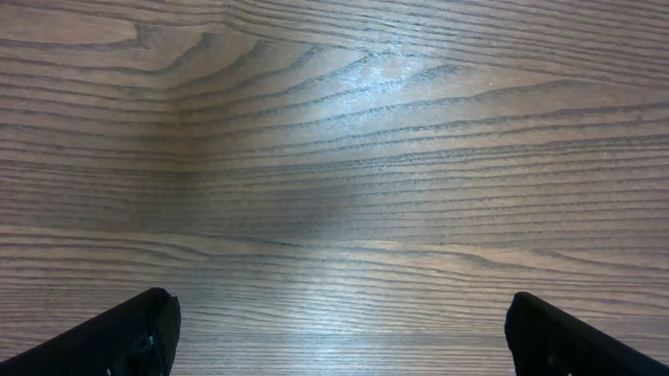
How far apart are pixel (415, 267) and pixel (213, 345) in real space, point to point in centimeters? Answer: 15.2 cm
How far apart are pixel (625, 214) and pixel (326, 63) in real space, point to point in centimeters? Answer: 24.4 cm
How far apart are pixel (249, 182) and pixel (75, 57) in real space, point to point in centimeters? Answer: 11.5 cm
